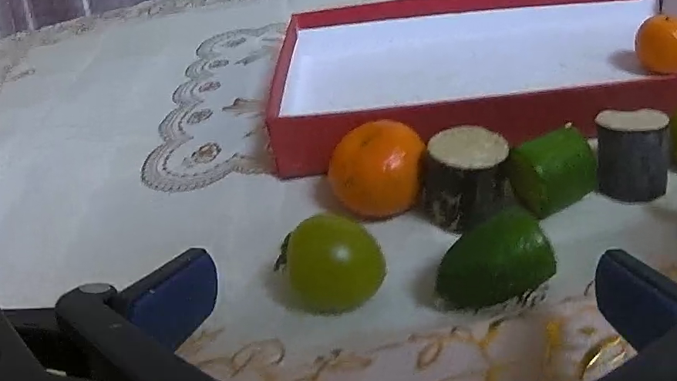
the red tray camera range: 39.3 cm
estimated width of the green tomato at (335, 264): 3.4 cm
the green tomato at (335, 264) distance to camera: 19.0 cm
